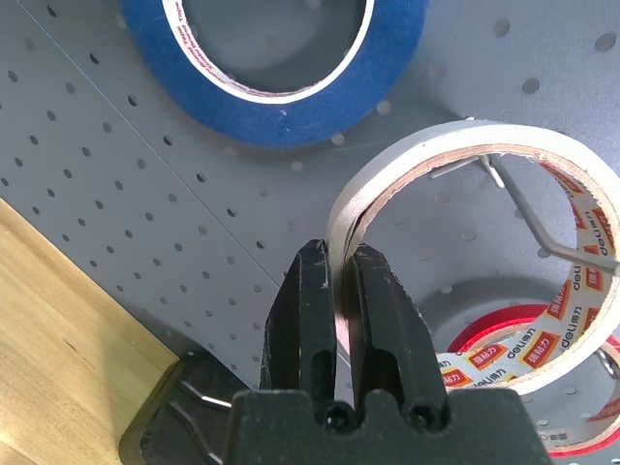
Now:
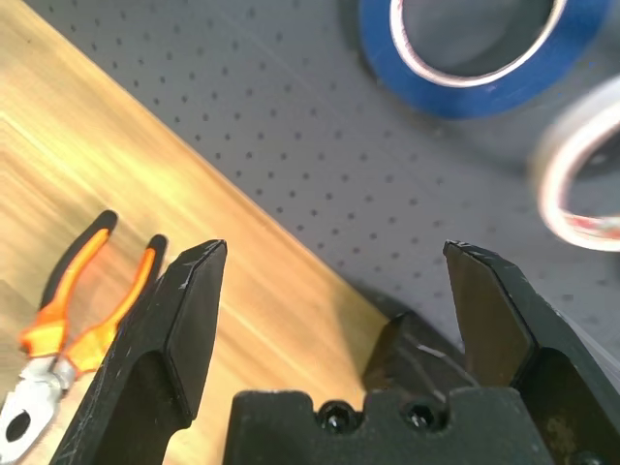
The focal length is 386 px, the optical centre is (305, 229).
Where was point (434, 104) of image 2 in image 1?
[218, 116]
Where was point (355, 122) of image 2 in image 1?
[127, 116]
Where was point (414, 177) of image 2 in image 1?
[202, 201]
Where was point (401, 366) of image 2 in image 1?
[170, 428]
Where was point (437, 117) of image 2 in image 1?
[224, 134]
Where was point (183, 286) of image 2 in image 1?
on the gripper
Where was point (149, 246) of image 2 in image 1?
out of view
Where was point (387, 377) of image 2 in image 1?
[144, 443]
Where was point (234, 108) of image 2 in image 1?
out of view
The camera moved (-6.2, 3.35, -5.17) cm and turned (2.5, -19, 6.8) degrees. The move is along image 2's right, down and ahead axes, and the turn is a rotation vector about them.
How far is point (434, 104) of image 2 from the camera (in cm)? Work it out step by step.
In image 1: (218, 116)
Lens distortion: small
Without the rotation = (218, 116) rotated by (-2.5, 19, -6.8) degrees = (336, 140)
Shift in x = 336 - 434 = -98 px
Pixels from centre = 336 - 305 = 31 px
Depth = (focal length · move right - pixels from centre · move ahead) / shift = (386 · (-6.2) - 31 · (-5.17)) / (-98) = (-2393.2 - (-160.27)) / (-98) = -2232.93 / (-98) = 22.8 cm
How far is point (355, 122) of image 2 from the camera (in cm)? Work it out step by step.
In image 1: (127, 116)
Lens distortion: small
Without the rotation = (127, 116) rotated by (-2.5, 19, -6.8) degrees = (257, 156)
Shift in x = 257 - 355 = -98 px
Pixels from centre = 257 - 305 = -48 px
Depth = (focal length · move right - pixels from centre · move ahead) / shift = (386 · (-6.2) - (-48) · (-5.17)) / (-98) = (-2393.2 - 248.16) / (-98) = -2641.36 / (-98) = 27.0 cm
